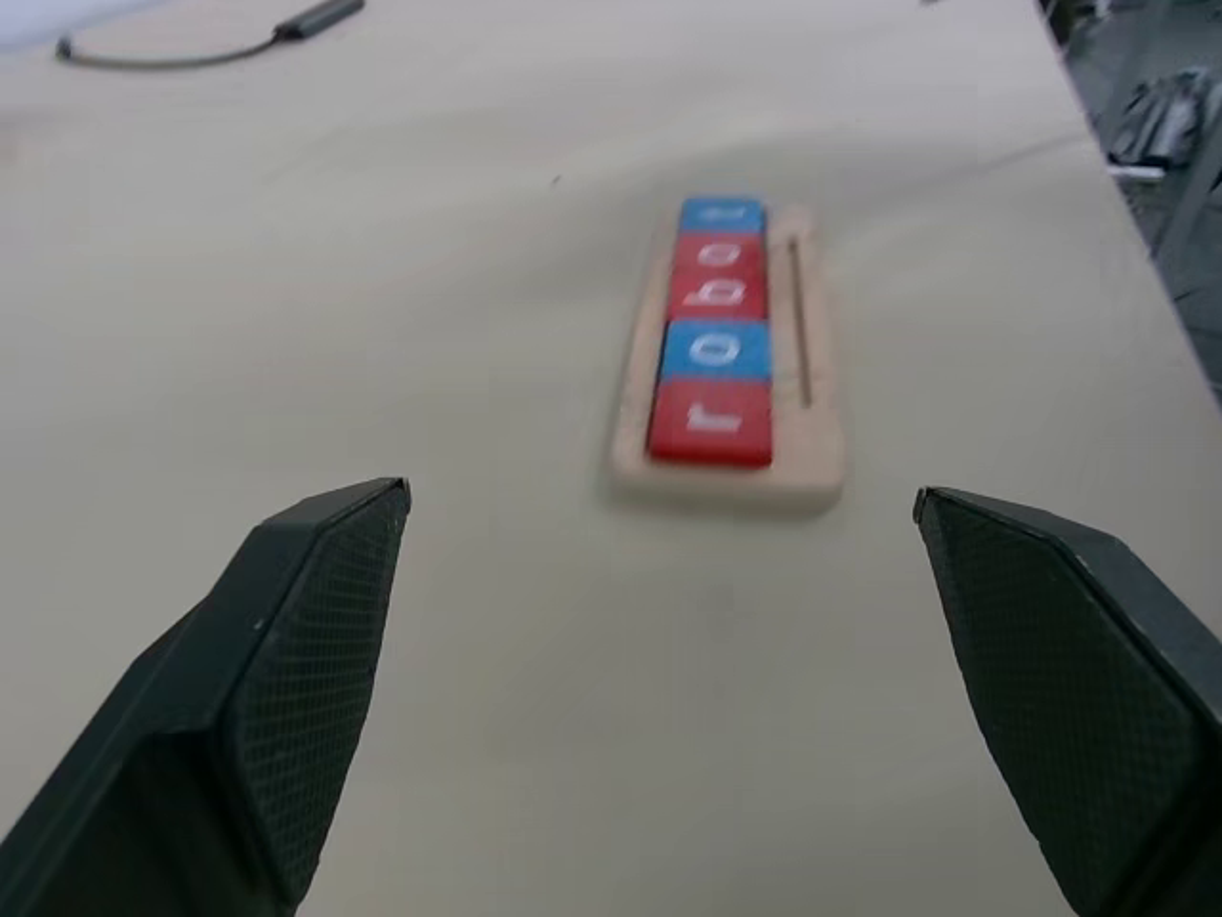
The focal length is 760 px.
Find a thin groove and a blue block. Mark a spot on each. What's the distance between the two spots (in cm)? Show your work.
Thin groove: pixel (795, 256), depth ≈ 28.1 cm
Blue block: pixel (701, 348), depth ≈ 23.2 cm
Gap in the image plane ≈ 5.9 cm
Depth gap = 28.1 − 23.2 = 4.9 cm
Straight-line distance = √(gap in the image plane² + depth gap²) = √(5.9² + 4.9²) = 7.7 cm
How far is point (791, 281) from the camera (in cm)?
26.9
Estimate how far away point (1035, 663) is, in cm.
7.6
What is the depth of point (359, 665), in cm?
8.2
